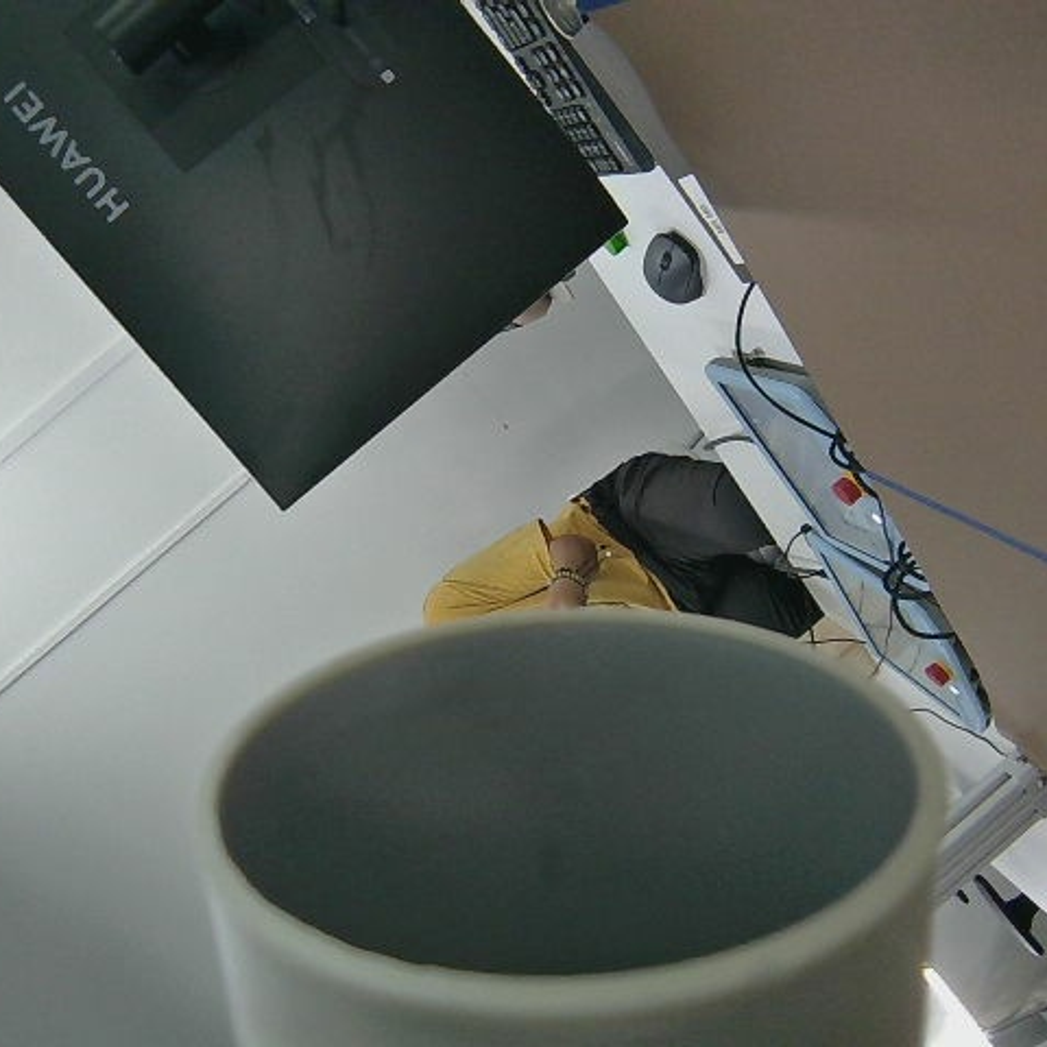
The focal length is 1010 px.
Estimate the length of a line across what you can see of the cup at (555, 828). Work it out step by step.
Real size ≈ 8.7 cm
Edges: (201, 828), (941, 828)
Size in the image = 941 - 201 = 740 px
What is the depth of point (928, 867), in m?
0.109
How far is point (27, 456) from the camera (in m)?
2.419
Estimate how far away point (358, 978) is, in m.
0.094
